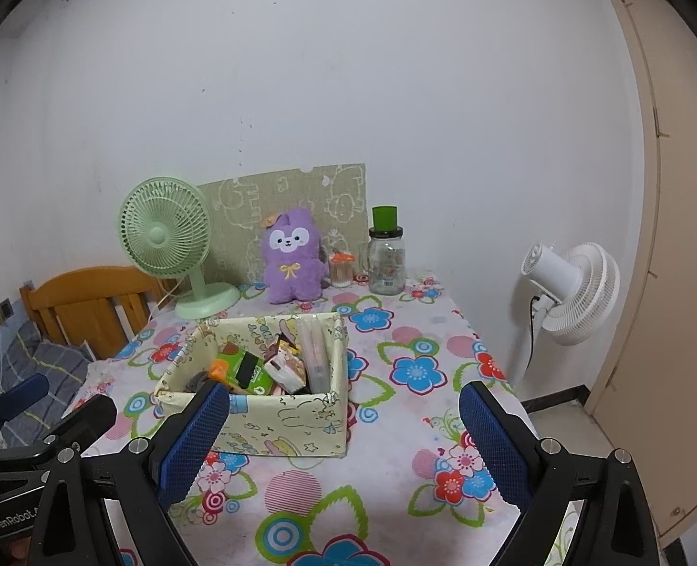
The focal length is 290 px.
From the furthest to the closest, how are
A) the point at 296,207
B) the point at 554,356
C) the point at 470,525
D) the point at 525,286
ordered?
the point at 554,356 > the point at 525,286 > the point at 296,207 > the point at 470,525

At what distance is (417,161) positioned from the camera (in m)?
0.665

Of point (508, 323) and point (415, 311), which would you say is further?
point (508, 323)

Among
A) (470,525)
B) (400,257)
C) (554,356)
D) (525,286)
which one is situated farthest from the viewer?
(554,356)

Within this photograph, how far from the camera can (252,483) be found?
0.242 m

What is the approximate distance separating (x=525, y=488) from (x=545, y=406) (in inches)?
55.77

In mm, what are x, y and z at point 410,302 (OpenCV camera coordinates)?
(129, 40, 596)

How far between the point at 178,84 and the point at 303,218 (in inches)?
20.54

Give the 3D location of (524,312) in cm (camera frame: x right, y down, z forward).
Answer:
(57.1, 8.6, 82.9)

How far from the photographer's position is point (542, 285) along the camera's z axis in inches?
24.54

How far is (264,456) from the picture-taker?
0.275 m

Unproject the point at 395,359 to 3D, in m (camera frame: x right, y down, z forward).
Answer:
(0.070, 0.115, 0.427)

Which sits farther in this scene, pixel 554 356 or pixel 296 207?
pixel 554 356

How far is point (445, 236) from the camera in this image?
736 millimetres

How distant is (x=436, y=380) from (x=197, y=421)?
35.2cm

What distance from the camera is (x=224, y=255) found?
2.420ft

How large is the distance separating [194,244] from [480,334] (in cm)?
82.6

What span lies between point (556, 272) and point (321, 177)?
619 mm

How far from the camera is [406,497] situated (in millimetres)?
222

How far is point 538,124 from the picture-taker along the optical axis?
2.007ft

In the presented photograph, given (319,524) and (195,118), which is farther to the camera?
(195,118)

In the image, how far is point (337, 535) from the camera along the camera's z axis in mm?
188

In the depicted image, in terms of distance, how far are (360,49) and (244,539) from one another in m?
0.893
